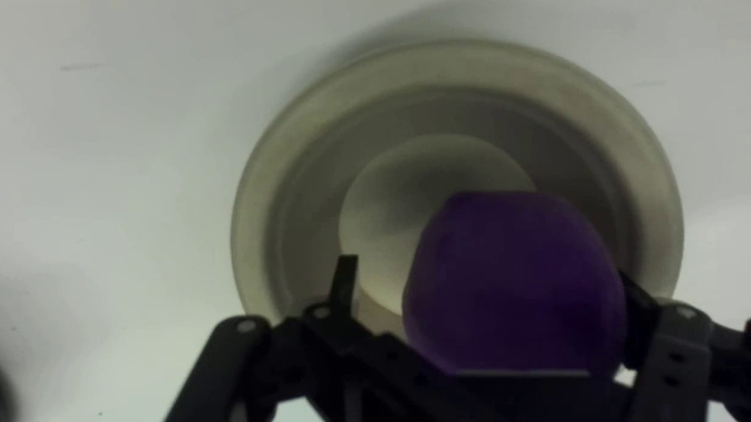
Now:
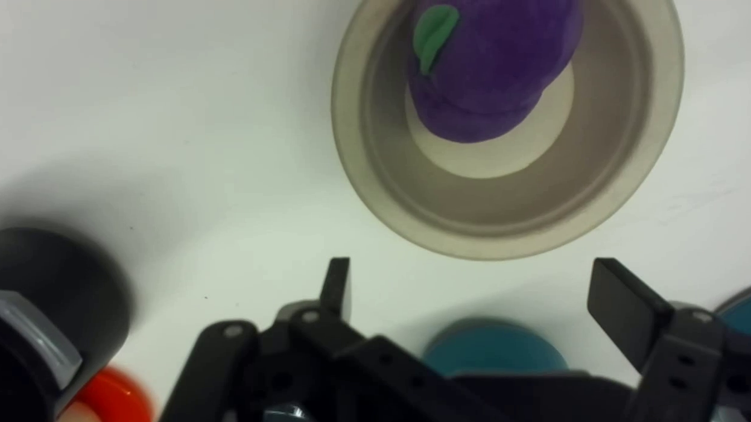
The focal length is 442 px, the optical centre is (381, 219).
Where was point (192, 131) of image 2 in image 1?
[86, 233]
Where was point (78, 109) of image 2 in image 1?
out of view
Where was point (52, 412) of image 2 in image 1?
out of view
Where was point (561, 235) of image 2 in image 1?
hidden
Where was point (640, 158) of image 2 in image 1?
hidden
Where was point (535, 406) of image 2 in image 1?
on the gripper
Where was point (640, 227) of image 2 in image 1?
hidden
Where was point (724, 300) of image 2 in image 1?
out of view
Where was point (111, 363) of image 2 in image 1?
out of view
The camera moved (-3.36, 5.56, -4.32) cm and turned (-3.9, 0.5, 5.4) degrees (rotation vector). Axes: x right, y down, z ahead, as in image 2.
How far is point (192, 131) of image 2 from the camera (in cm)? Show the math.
Same point in image 1: (86, 233)
Lens distortion: small
With the camera's turn undone = (86, 233) rotated by (3.9, -0.5, -5.4) degrees = (82, 231)
Parallax in x = 82 - 192 = -110 px
Pixels from centre = 82 - 381 = -299 px
Depth = (focal length · move right - pixels from centre · move ahead) / parallax = (442 · (-3.36) - (-299) · (-4.32)) / (-110) = (-1485.12 - 1291.68) / (-110) = -2776.8 / (-110) = 25.2 cm
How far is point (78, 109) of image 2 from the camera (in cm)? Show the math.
Same point in image 1: out of view, so can't triangulate
Depth ≈ 25.0 cm
